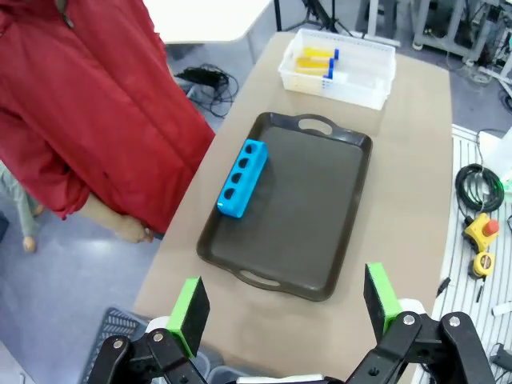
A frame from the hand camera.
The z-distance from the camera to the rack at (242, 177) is 60 centimeters.
